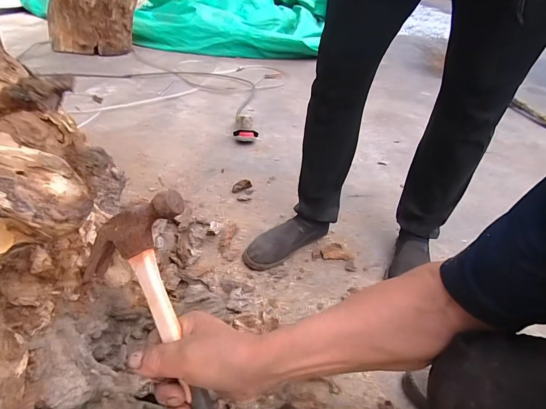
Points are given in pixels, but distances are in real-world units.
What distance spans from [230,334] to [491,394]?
0.752 feet

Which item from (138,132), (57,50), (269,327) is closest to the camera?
(269,327)

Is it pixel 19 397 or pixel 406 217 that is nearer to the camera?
pixel 19 397

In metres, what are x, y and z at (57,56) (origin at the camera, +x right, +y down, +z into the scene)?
(-1.441, -0.991, 2.169)

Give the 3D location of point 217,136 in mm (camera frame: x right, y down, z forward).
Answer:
(-247, -303, 1445)

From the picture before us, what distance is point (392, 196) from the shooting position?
115.3 cm

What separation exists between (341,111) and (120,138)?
984 millimetres

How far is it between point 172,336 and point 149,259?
0.079 meters

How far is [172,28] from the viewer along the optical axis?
2.503 meters

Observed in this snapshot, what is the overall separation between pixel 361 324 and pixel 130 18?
259.8cm

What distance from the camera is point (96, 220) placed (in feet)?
1.203

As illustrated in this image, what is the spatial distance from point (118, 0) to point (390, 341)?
2.557 meters

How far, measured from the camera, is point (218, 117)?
5.208ft

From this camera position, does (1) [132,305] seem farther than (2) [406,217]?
No

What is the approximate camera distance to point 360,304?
0.347 m

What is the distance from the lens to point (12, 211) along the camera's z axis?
208mm

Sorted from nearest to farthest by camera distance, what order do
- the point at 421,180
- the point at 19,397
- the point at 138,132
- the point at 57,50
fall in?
the point at 19,397 < the point at 421,180 < the point at 138,132 < the point at 57,50

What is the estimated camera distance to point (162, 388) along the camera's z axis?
311 millimetres

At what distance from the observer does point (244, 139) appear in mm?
1389

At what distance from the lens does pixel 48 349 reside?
0.906ft

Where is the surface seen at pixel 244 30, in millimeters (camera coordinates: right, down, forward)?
(-228, -1370, 2564)

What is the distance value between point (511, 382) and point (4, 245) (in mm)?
399

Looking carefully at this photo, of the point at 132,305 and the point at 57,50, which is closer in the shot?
the point at 132,305
